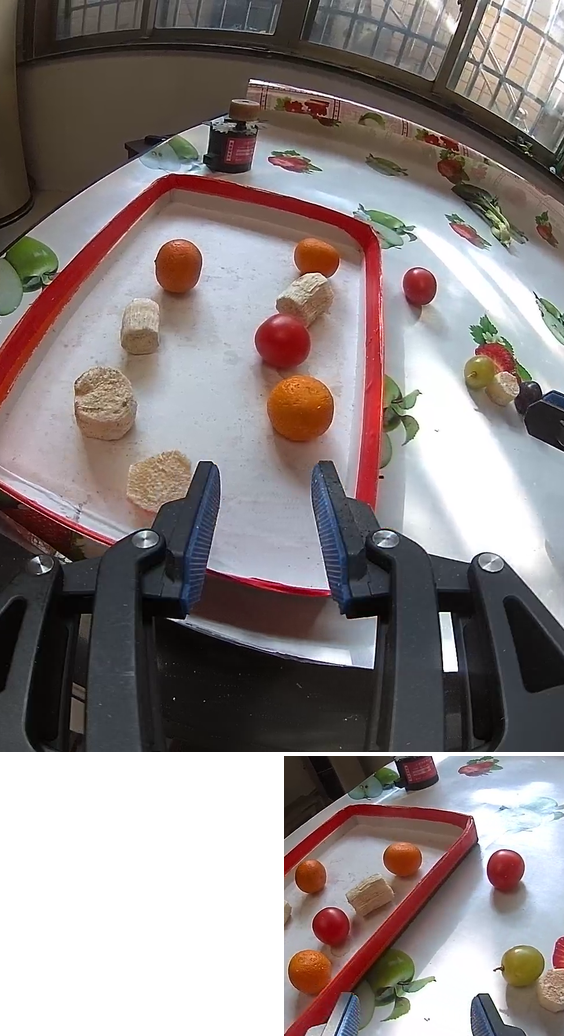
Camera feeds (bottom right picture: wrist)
I need the width of the red tomato at pixel (x=331, y=925). Report lengths in inches.
=> Close to 1.4 inches.
distance from camera to the green grape at pixel (x=523, y=966), in inches?
=> Depth: 6.7 inches.
